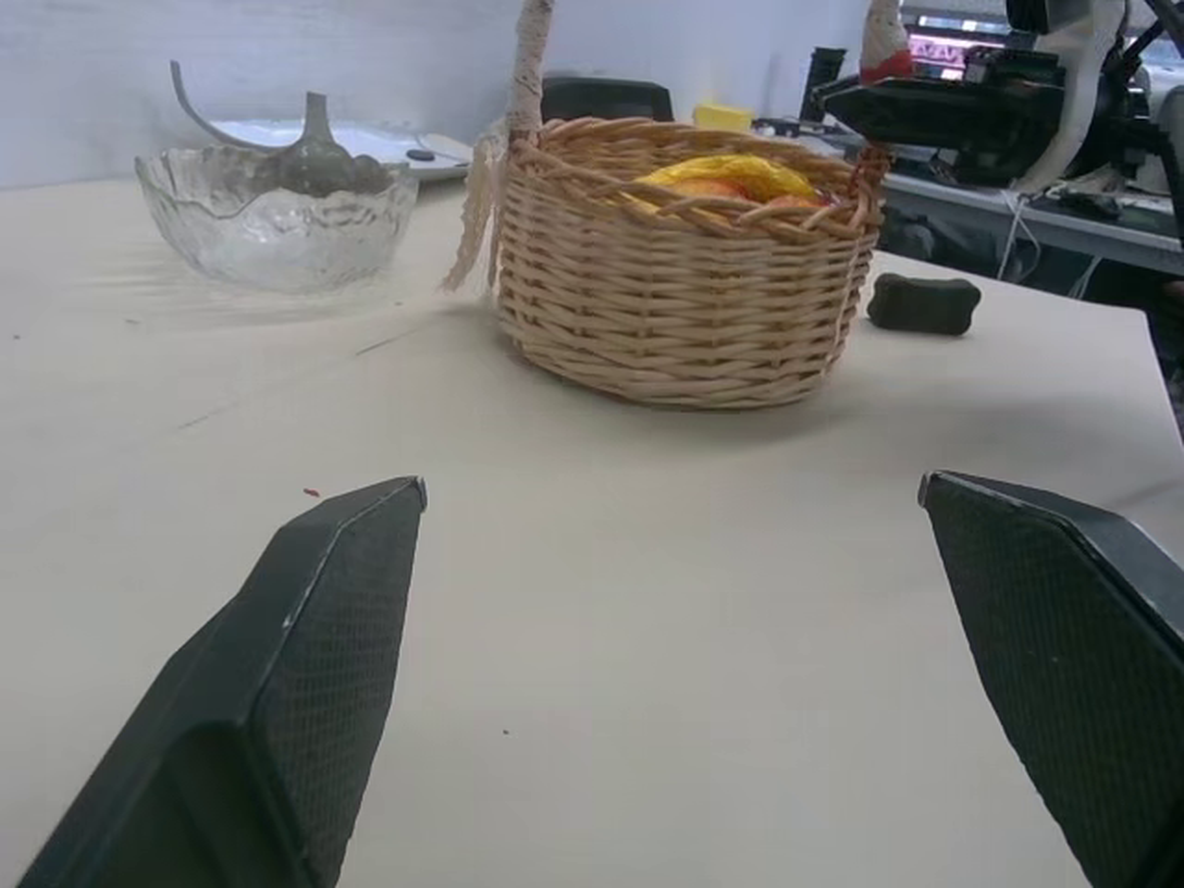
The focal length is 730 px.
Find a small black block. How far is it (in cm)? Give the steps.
Position in the image: (920, 304)
Edge pixels: (921, 334), (924, 279)
Apparent span = sqrt((924 - 921)^2 + (334 - 279)^2) = 55 px
Real span ≈ 3.9 cm
Distance = focal length * real span / apparent span = 730 * 3.9 / 55 = 51.8 cm
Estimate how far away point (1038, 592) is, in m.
0.077
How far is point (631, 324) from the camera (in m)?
0.332
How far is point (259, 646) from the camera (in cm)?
6.1
